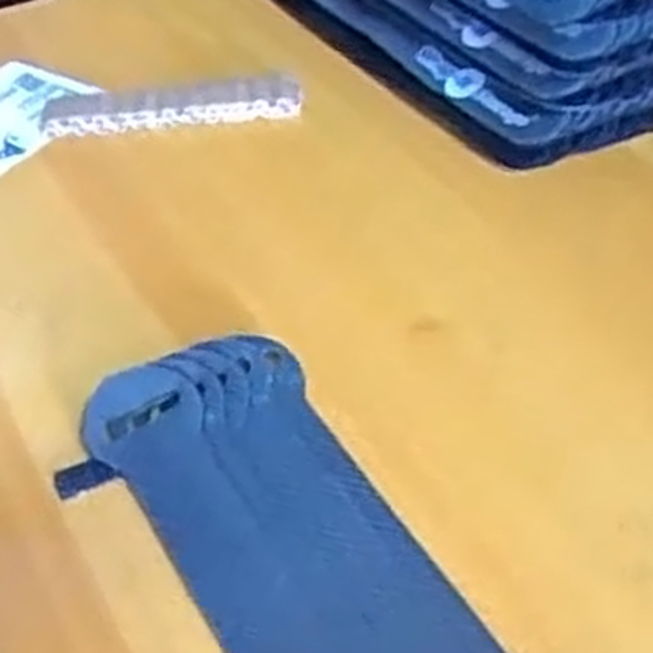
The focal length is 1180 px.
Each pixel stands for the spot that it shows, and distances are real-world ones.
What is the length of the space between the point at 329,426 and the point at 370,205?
0.095 m

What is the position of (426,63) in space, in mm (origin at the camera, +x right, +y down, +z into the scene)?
(34, -89, 394)

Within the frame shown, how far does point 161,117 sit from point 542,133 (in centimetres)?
12.4

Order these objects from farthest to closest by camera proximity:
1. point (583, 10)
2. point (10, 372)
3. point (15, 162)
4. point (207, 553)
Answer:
point (15, 162) > point (583, 10) > point (10, 372) > point (207, 553)

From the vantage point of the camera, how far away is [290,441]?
273 mm

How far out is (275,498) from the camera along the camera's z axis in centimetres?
25.9

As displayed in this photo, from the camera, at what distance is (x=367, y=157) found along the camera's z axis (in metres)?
0.375

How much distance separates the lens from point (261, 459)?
0.881ft

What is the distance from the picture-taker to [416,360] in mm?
300

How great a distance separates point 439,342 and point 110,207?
0.112 m

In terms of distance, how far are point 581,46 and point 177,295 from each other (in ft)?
0.447

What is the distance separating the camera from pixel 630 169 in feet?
1.192

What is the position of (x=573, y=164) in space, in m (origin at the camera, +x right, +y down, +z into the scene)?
(0.076, -0.050, 0.363)

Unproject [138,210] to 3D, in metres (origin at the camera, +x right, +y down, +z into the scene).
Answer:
(-0.056, -0.035, 0.348)

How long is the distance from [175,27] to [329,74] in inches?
2.80

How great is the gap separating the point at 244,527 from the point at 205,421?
3.2cm

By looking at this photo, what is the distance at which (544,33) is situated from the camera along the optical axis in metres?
0.347

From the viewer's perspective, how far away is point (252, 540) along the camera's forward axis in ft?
0.825

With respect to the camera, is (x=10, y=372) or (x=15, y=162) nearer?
(x=10, y=372)

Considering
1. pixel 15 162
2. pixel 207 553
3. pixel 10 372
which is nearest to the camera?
pixel 207 553

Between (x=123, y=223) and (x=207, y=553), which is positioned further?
(x=123, y=223)

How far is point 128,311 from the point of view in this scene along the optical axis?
307mm

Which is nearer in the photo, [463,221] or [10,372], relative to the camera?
[10,372]
